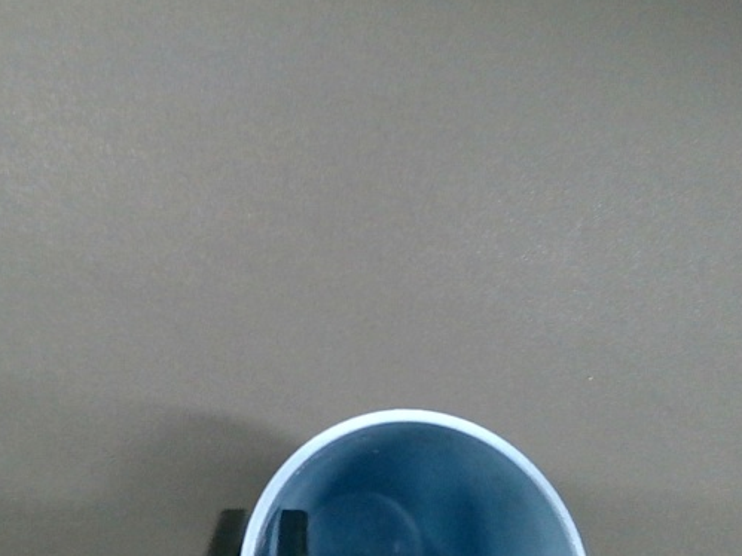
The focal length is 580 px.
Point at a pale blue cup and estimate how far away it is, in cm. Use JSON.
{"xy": [412, 494], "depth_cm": 20.4}
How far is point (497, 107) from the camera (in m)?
0.231
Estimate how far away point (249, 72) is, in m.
0.222
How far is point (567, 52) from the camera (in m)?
0.232
